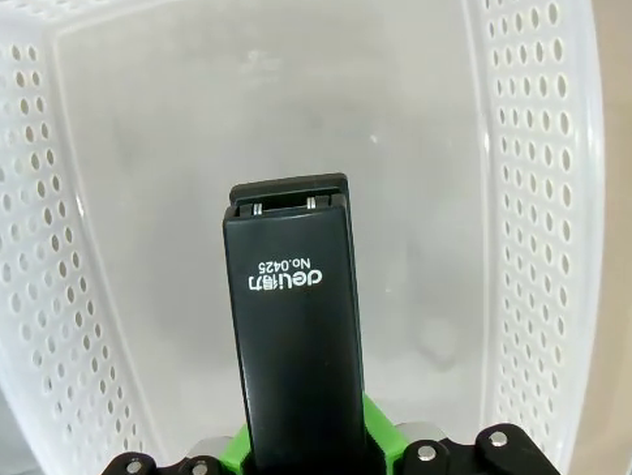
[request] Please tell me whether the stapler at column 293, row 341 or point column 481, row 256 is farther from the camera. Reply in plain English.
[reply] Looks like point column 481, row 256.
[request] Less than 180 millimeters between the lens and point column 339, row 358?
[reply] Yes.
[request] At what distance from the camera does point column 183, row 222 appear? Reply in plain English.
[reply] Point column 183, row 222 sits about 203 millimeters away.
